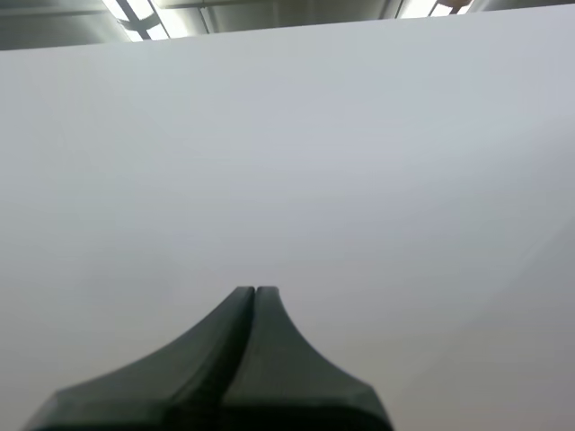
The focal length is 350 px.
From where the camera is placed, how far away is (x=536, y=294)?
1.703 feet

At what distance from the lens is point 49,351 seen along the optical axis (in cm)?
51.4

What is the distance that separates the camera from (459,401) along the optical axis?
510 mm

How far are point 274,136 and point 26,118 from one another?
40.3 centimetres

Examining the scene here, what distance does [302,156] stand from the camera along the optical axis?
21.23 inches

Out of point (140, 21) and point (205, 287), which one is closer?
point (205, 287)

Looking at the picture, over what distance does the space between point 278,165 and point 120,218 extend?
0.255 m

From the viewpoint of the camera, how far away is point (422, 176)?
0.534 meters

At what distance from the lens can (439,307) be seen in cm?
51.8

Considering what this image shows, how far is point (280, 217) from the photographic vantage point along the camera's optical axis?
0.529 m

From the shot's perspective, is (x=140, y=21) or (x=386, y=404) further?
(x=140, y=21)

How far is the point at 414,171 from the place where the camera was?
535mm

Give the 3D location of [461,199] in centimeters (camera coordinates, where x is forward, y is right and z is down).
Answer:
(53.1, 25.6, -2.0)

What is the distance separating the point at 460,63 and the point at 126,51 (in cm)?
55.3

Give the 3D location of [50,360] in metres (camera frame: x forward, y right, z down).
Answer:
(0.513, -0.361, 0.219)

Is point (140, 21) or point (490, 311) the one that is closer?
point (490, 311)

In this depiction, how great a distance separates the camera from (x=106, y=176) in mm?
541

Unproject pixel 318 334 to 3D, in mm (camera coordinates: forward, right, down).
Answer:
(515, 37, 180)

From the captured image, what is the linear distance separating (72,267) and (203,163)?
0.827 ft

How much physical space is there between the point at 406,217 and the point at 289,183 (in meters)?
0.185

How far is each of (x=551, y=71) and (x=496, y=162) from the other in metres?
0.184
